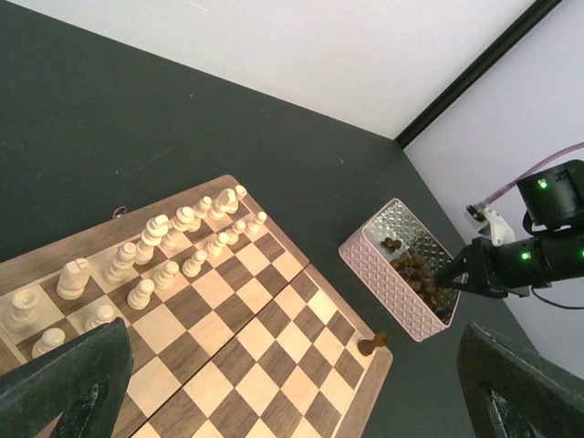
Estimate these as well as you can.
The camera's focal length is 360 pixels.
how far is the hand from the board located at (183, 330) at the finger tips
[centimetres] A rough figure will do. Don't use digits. Twenty-one centimetres.
